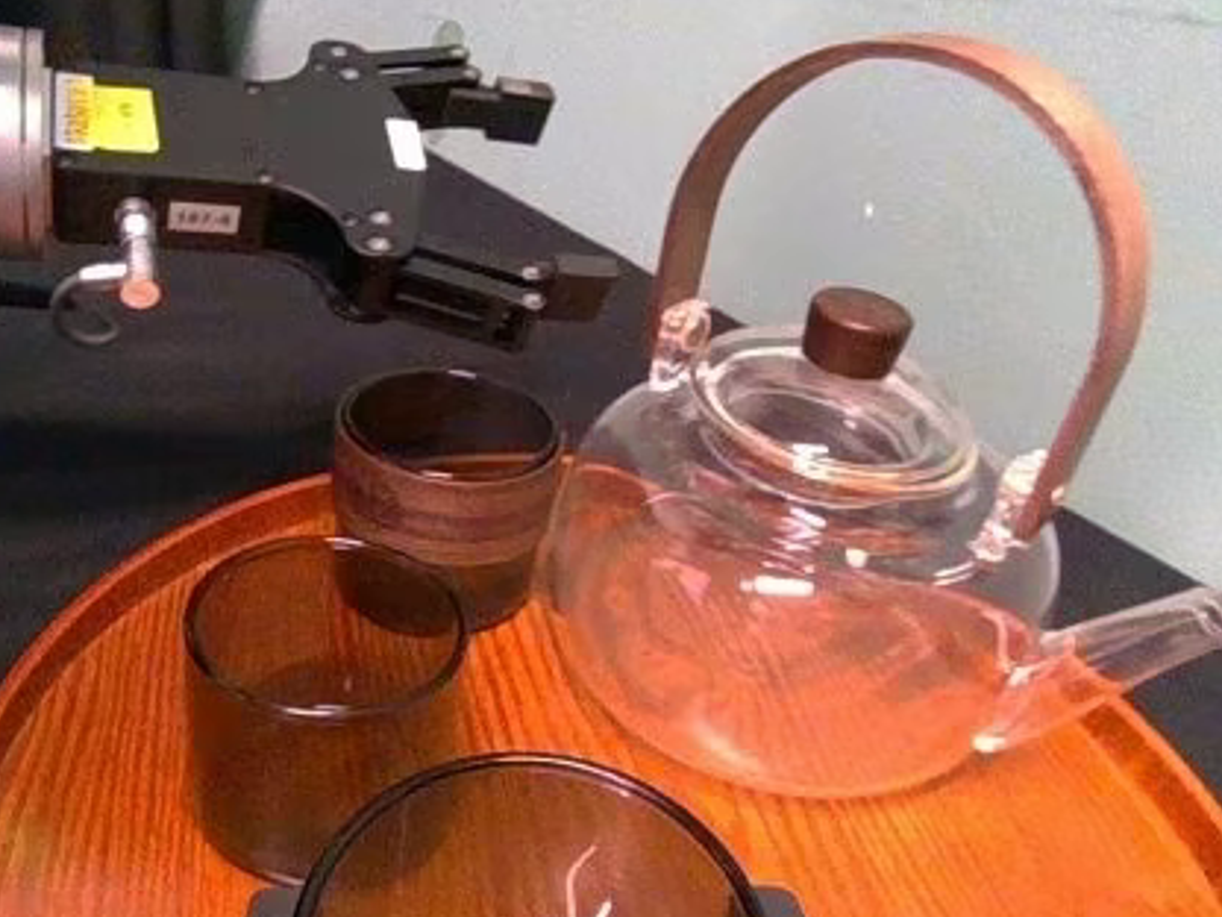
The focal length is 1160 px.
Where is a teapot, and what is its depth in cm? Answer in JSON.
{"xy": [800, 577], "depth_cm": 29.5}
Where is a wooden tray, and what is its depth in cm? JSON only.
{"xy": [1067, 897], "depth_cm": 30.4}
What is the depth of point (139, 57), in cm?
92.2
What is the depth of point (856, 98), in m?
0.527
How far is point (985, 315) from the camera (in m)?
0.503
